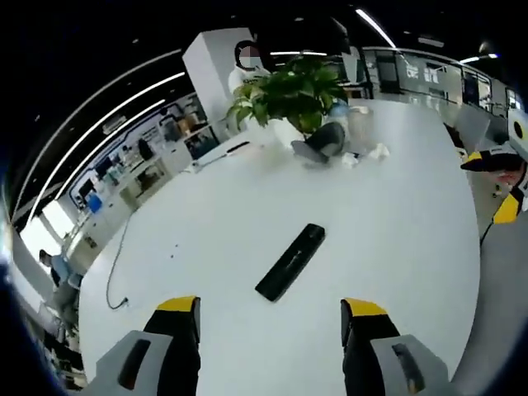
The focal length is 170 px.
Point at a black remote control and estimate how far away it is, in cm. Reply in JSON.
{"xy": [290, 261], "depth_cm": 26.7}
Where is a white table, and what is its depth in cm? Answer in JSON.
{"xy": [397, 239], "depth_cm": 23.6}
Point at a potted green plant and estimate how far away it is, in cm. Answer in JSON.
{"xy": [289, 91], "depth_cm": 38.3}
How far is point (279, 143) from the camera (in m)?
0.664
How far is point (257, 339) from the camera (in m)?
0.197
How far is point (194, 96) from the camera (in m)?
3.486
